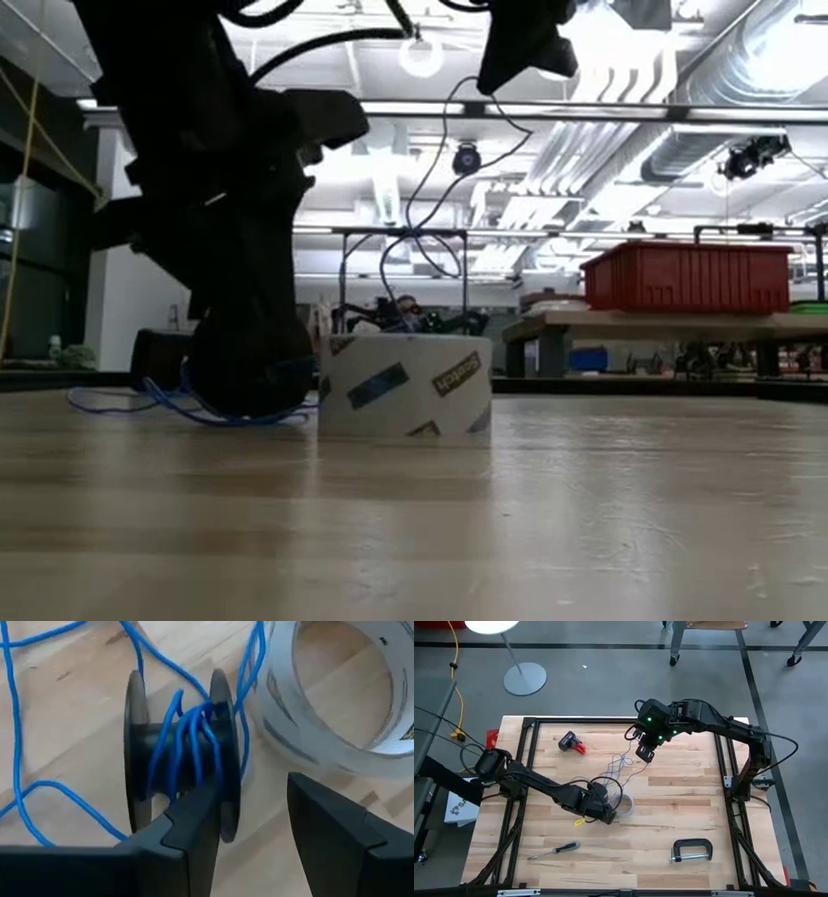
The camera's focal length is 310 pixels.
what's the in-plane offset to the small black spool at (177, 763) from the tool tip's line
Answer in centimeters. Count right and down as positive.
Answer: -2.6, -0.7
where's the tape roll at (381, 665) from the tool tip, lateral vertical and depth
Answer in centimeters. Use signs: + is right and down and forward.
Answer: 8.0, -3.2, 8.0
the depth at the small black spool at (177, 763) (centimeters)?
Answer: 11.2
